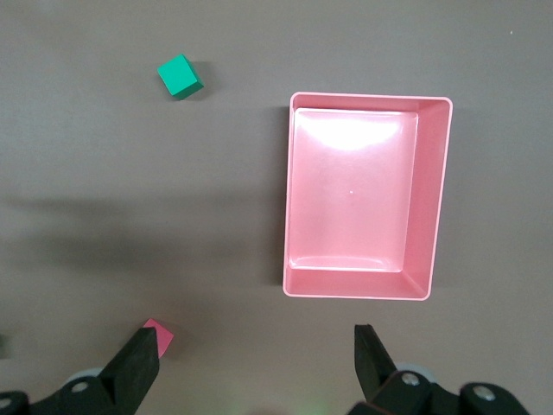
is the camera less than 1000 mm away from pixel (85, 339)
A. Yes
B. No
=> A.
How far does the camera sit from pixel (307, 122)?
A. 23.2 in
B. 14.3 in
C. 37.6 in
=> A.
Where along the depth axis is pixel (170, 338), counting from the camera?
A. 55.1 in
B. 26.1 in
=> B.
